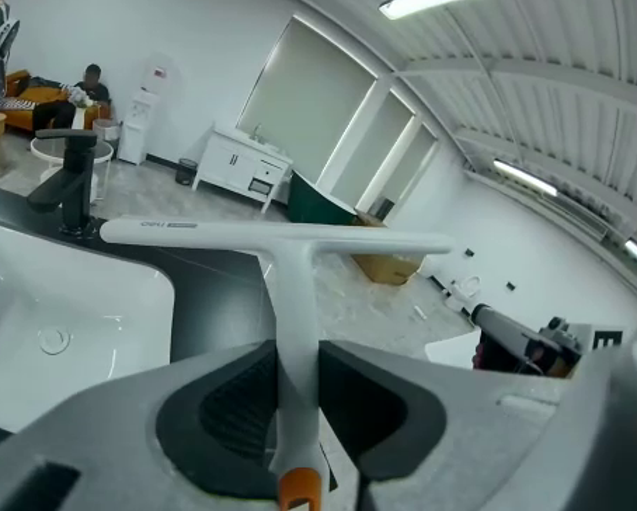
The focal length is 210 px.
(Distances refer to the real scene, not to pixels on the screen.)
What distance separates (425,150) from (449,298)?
3.039 m

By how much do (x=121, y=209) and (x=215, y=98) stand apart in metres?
1.834

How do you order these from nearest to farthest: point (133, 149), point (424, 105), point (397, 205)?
point (133, 149), point (424, 105), point (397, 205)

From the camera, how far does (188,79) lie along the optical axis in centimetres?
177.5

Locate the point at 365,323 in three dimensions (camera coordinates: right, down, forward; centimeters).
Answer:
(44.6, 64.4, 196.3)

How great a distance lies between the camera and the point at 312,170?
329.4 centimetres

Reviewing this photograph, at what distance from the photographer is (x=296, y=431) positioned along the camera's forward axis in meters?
0.090

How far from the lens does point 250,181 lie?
243.7 centimetres

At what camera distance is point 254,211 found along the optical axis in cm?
266.3

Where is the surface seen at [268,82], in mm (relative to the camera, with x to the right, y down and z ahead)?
(-616, -2279, 2216)

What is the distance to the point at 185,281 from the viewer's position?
34.0 centimetres

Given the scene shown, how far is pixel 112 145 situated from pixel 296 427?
2978 millimetres

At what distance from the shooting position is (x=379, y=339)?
1869 millimetres

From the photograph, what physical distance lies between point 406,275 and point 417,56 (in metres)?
3.139

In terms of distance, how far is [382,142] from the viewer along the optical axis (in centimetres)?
340.6

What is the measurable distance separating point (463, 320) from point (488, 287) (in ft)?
3.282

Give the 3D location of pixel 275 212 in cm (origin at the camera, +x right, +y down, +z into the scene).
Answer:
(-61.9, -62.3, 298.5)

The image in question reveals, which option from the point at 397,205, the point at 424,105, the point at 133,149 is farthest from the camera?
the point at 397,205

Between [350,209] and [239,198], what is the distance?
174.0 cm

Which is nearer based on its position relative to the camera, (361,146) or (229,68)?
(229,68)

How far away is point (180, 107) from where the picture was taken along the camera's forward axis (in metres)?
1.940

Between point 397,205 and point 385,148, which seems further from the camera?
point 397,205
